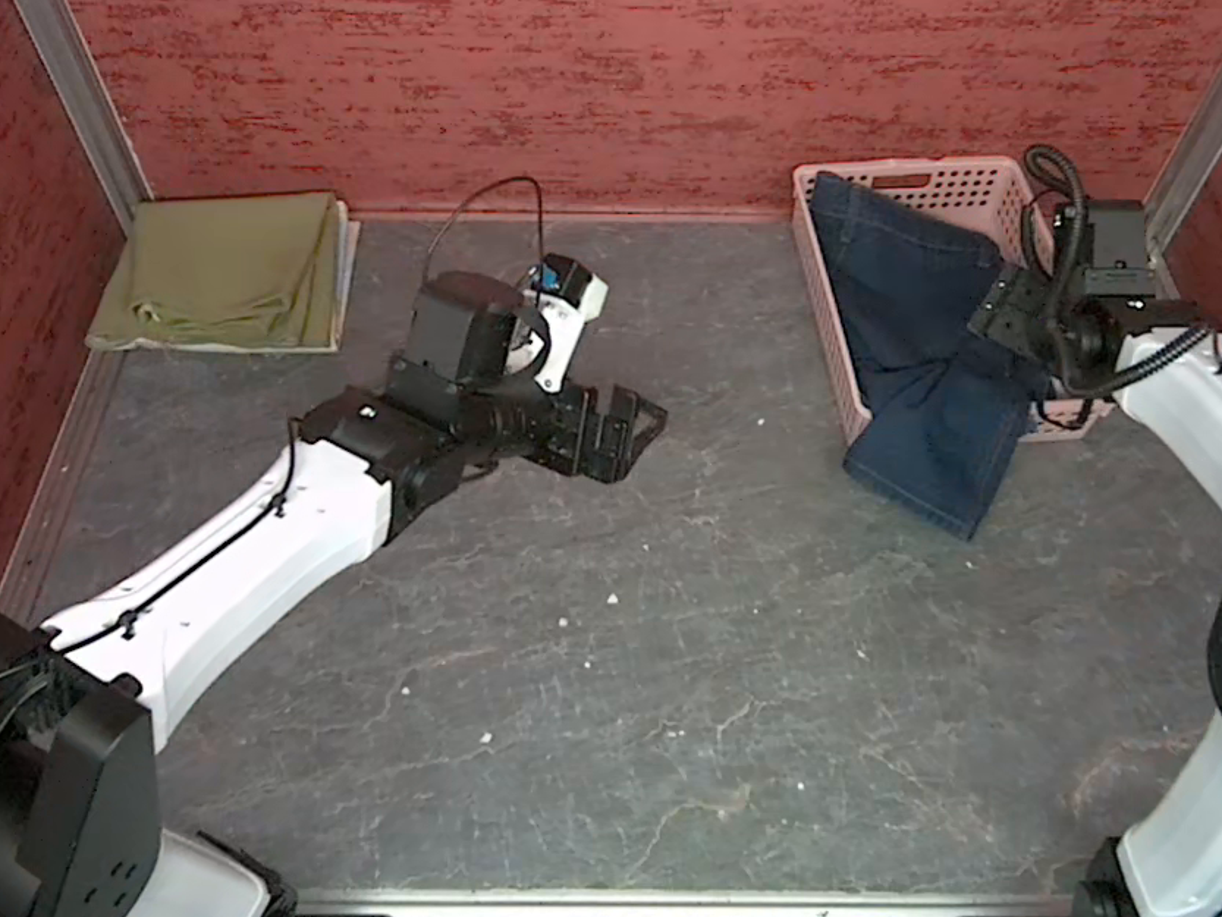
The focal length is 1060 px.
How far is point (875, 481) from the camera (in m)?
0.950
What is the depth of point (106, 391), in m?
1.109
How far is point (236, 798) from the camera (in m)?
0.834
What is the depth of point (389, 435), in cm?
60.8
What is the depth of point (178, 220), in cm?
117.8
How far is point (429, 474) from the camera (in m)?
0.612
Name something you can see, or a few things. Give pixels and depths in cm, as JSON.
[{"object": "olive green skirt", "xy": [239, 272], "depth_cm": 110.4}, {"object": "floral pastel skirt", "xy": [348, 234], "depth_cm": 121.4}]
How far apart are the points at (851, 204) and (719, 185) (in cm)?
16.2
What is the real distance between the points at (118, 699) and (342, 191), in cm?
86.6
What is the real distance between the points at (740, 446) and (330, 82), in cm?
57.2
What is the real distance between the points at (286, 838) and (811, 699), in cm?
43.2
